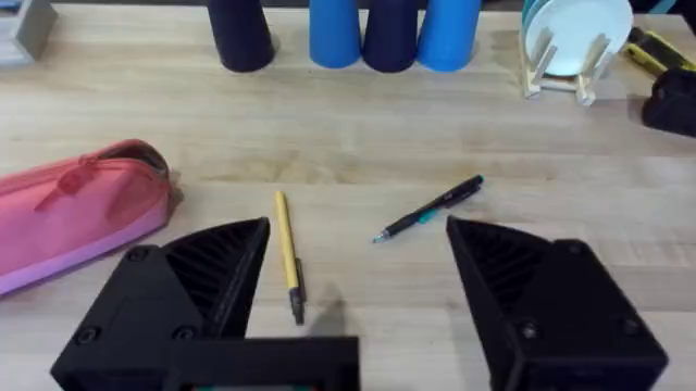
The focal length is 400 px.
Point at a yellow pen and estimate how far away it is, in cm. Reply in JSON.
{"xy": [290, 262], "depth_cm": 39.0}
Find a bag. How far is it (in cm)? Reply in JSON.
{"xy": [85, 202], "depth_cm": 34.7}
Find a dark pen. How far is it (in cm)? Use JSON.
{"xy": [468, 188], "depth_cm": 43.4}
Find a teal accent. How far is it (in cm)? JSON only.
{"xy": [426, 216], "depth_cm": 41.9}
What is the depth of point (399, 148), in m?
0.472
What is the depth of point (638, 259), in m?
0.403
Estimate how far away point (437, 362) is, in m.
0.354
